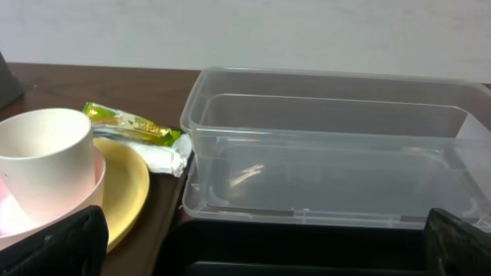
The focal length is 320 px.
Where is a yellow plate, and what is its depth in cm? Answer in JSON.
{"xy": [126, 188], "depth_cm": 31.3}
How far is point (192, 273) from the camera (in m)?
0.262
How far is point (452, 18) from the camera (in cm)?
56.0
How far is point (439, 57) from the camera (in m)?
0.597
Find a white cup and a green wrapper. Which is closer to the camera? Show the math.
White cup: at (44, 133), depth ≈ 28.0 cm
Green wrapper: at (116, 123), depth ≈ 39.1 cm
Depths: 28.0 < 39.1
Answer: white cup
